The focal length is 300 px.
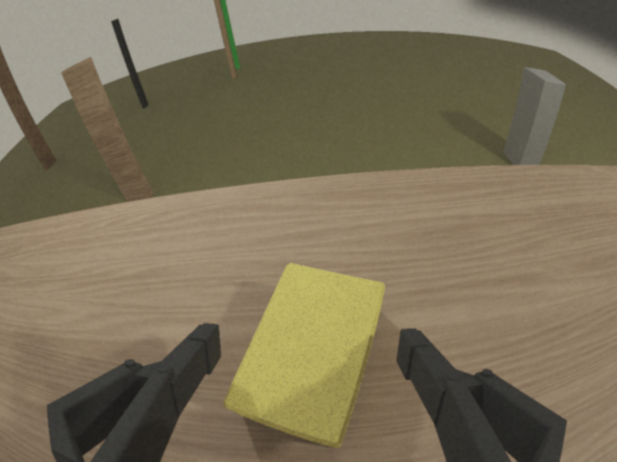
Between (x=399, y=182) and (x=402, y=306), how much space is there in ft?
0.457

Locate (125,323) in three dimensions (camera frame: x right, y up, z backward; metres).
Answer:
(-0.152, -0.078, -0.214)

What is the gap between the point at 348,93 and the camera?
2.015m

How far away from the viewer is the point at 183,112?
7.113 ft

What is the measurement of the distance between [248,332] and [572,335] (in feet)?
0.817

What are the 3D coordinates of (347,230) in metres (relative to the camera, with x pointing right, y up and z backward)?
(0.033, 0.000, -0.260)

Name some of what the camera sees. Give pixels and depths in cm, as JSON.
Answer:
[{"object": "sponge", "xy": [308, 354], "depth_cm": 15.4}]

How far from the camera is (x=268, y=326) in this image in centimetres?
16.8

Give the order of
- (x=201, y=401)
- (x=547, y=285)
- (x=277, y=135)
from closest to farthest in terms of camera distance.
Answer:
1. (x=201, y=401)
2. (x=547, y=285)
3. (x=277, y=135)

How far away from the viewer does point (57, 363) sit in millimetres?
187

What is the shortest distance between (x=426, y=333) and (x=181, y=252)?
0.215 meters

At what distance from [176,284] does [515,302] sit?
27.3 centimetres

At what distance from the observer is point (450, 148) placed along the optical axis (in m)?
1.451

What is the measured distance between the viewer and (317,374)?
14.6 centimetres

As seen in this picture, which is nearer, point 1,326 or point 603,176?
point 1,326

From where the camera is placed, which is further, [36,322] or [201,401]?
[36,322]

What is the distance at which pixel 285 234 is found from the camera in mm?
264

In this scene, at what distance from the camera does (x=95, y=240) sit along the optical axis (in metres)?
0.288
